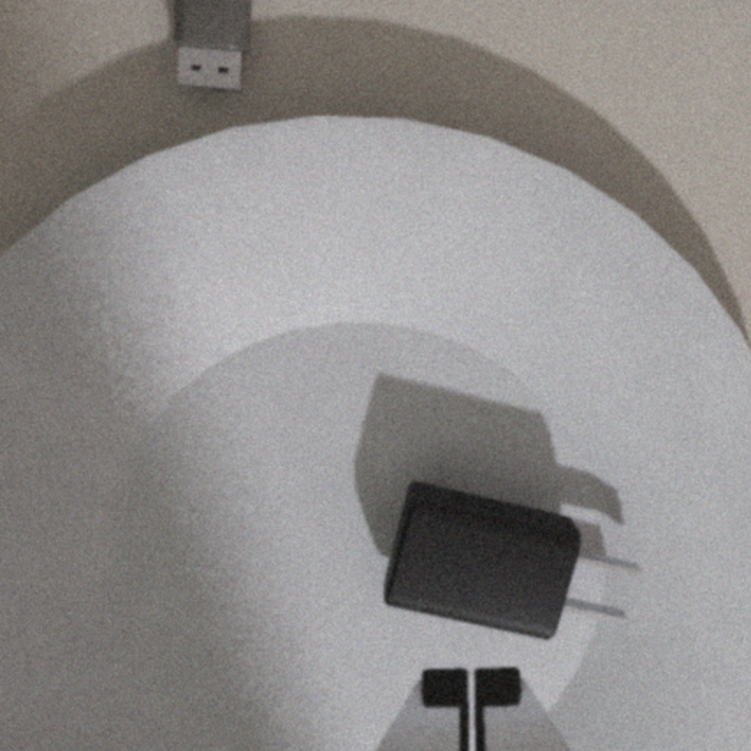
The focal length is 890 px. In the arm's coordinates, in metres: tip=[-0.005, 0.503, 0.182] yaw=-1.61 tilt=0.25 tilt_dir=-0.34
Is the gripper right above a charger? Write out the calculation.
Charger: at (489, 563)
Going straight down, the gripper lands at: (441, 514)
Offset right in the image ≈ 0.012 m
Offset up in the image ≈ -0.013 m
Image right, in the arm's axes = (cos(yaw), sin(yaw)) = (cos(-1.61), sin(-1.61)) = (-0.039, -0.999)
Image up, in the arm's axes = (-sin(yaw), cos(yaw)) = (0.999, -0.039)
Move = offset right * image right + offset up * image up = 0.012 * (-0.039, -0.999) + (-0.013) * (0.999, -0.039) = (-0.013, -0.011) m
New position = tip + move = (-0.005, 0.503) + (-0.013, -0.011) = (-0.018, 0.492) m
Length of the move = sqrt((-0.013)^2 + (-0.011)^2) = 0.017 m
Lined up (within 0.02 m)? 0.017 < 0.02, so yes
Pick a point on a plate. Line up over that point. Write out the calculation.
Plate: at (266, 449)
Going straight down, the gripper lands at: (441, 514)
Offset right in the image ≈ -0.043 m
Offset up in the image ≈ 0.012 m
Image right, in the arm's axes = (cos(yaw), sin(yaw)) = (cos(-1.61), sin(-1.61)) = (-0.039, -0.999)
Image up, in the arm's axes = (-sin(yaw), cos(yaw)) = (0.999, -0.039)
Move = offset right * image right + offset up * image up = -0.043 * (-0.039, -0.999) + 0.012 * (0.999, -0.039) = (0.014, 0.042) m
New position = tip + move = (-0.005, 0.503) + (0.014, 0.042) = (0.009, 0.545) m
Length of the move = sqrt(0.014^2 + 0.042^2) = 0.044 m
Lined up to begin with (within 0.02 m)? 0.044 >= 0.02, so no
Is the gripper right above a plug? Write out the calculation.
Plug: at (211, 20)
Going straight down, the gripper lands at: (441, 514)
Offset right in the image ≈ -0.049 m
Offset up in the image ≈ 0.114 m
Image right, in the arm's axes = (cos(yaw), sin(yaw)) = (cos(-1.61), sin(-1.61)) = (-0.039, -0.999)
Image up, in the arm's axes = (-sin(yaw), cos(yaw)) = (0.999, -0.039)
Move = offset right * image right + offset up * image up = -0.049 * (-0.039, -0.999) + 0.114 * (0.999, -0.039) = (0.116, 0.045) m
New position = tip + move = (-0.005, 0.503) + (0.116, 0.045) = (0.111, 0.548) m
Length of the move = sqrt(0.116^2 + 0.045^2) = 0.124 m
Lined up (within 0.02 m)? 0.124 >= 0.02, so no
